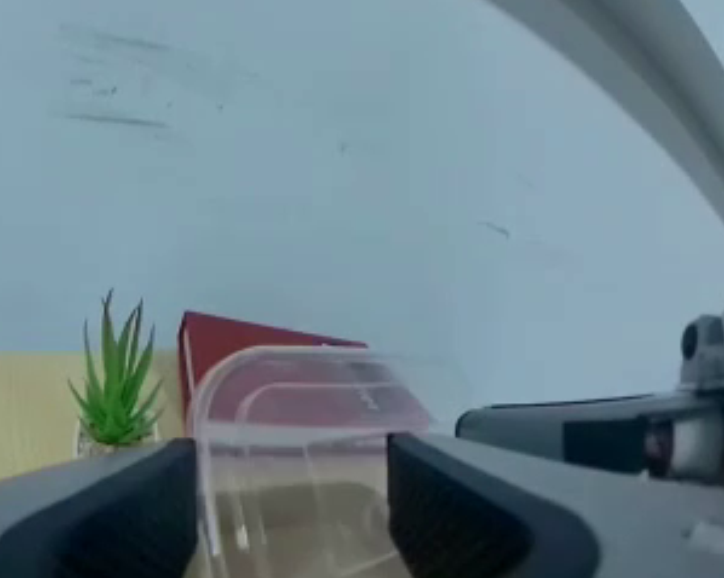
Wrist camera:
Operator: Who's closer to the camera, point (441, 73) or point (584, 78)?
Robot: Point (441, 73).
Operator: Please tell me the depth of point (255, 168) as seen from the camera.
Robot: 444 millimeters.
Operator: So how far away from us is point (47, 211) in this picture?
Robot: 355 millimeters.
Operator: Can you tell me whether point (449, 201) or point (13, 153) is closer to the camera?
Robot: Point (13, 153).
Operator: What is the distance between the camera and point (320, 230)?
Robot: 508 millimeters.
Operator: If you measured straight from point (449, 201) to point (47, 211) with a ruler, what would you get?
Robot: 585 millimeters.
